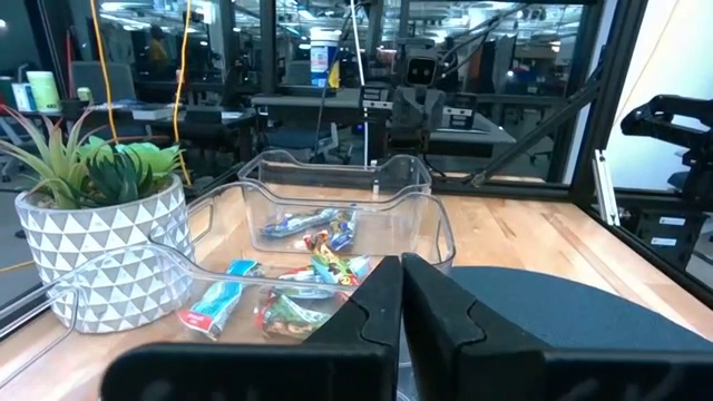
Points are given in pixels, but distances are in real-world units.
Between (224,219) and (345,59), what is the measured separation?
967 mm

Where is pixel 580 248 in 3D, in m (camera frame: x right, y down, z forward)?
(0.335, 0.068, 0.543)

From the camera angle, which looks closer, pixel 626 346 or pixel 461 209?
pixel 626 346

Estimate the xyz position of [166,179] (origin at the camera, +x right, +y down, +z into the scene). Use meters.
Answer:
(-0.190, -0.024, 0.352)

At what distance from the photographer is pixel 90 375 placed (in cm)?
29.0

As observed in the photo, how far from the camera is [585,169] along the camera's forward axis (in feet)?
2.33

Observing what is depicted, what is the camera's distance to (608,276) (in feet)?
1.55

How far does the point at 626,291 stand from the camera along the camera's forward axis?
0.44 meters

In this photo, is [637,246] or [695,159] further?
[695,159]

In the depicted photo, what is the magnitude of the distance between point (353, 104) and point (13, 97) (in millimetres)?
2243

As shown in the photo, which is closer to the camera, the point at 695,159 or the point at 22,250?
the point at 695,159

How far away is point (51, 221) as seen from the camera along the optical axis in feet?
0.96

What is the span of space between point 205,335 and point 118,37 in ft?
14.63

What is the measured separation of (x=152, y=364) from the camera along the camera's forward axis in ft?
0.11

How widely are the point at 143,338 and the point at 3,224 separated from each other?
3.12 metres

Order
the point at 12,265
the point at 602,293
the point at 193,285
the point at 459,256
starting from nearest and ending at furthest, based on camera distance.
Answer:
1. the point at 193,285
2. the point at 602,293
3. the point at 459,256
4. the point at 12,265

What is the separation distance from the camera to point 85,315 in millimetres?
326

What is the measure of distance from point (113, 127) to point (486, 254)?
2.14 meters

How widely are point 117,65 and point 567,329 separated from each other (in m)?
4.15

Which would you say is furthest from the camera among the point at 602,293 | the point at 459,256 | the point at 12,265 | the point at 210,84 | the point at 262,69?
the point at 210,84

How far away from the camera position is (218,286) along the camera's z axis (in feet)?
1.18

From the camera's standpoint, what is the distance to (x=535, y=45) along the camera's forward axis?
3408mm

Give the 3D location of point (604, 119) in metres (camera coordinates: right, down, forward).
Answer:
(0.457, -0.157, 0.667)
